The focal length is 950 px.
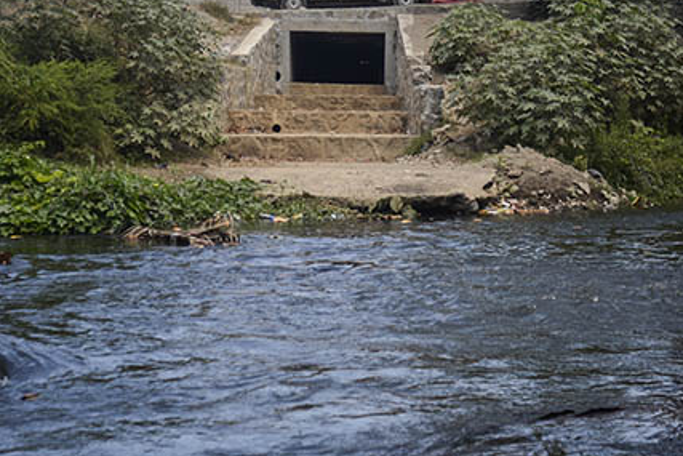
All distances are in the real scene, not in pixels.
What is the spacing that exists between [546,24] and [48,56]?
30.6 ft

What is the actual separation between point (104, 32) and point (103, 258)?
8369 millimetres

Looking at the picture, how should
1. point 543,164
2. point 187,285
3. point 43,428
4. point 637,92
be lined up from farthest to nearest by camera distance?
1. point 637,92
2. point 543,164
3. point 187,285
4. point 43,428

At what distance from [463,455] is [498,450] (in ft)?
0.53

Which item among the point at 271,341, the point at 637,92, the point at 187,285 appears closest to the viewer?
the point at 271,341

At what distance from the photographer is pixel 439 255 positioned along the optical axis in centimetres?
955

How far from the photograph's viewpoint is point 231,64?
19.1m

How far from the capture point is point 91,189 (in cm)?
1160

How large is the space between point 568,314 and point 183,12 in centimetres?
1233

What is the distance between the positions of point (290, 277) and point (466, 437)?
166 inches

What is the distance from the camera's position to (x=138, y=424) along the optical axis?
451cm

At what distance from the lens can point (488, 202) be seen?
1342 cm

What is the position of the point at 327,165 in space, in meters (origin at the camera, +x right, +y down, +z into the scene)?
(-0.25, -1.07, 16.20)

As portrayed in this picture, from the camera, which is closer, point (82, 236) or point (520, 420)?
point (520, 420)

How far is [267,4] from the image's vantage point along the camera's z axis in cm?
2651

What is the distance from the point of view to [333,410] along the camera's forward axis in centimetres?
468

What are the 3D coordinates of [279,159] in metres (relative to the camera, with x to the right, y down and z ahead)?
(-1.12, -1.23, 16.97)

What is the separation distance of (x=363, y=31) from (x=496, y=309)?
17461mm

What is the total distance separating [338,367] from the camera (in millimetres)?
5501

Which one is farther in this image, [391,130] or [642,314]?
[391,130]

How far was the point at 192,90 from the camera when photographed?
54.9 feet

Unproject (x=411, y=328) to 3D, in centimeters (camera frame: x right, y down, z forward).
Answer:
(47, 68, 646)

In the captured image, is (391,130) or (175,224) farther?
(391,130)
